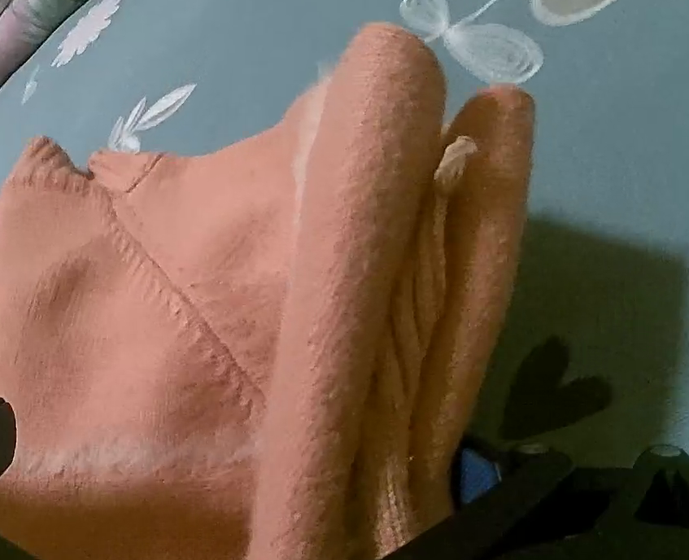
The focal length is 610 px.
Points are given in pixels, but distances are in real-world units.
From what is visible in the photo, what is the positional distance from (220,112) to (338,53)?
0.102 metres

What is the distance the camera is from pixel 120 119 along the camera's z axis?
1.659 feet

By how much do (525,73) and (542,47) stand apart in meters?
0.018

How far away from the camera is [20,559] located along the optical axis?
56 mm

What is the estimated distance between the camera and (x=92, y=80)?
608mm

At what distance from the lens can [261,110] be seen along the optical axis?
377 mm

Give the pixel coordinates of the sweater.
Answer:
(149, 325)

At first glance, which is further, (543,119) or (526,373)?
(543,119)

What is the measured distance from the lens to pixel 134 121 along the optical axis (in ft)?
1.587

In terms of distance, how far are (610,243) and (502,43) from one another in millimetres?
130

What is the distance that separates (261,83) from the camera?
0.393 meters

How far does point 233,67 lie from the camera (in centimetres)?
42.6

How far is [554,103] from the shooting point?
0.247 metres

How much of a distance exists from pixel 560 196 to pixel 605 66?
69mm

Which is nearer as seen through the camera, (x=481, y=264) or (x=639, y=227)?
(x=481, y=264)

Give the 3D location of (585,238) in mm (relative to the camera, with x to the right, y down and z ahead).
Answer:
(90, -14, 212)

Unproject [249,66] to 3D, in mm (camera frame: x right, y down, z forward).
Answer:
(-65, -154, 415)

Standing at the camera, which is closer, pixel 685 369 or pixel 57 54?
pixel 685 369
